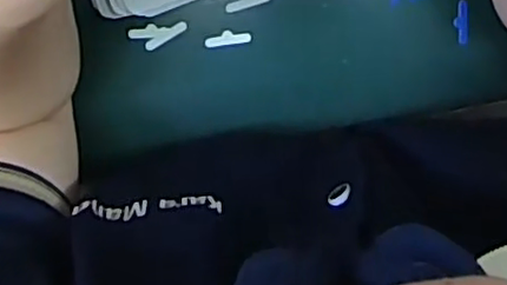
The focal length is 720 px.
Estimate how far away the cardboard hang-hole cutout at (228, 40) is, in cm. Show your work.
Edges: (204, 41), (251, 35)
Real span ~ 2.8 cm
Span in pixels = sqrt((251 - 204)**2 + (41 - 35)**2) = 47 px
Distance = focal length * real span / span in pixels = 720 * 2.8 / 47 = 42.9 cm
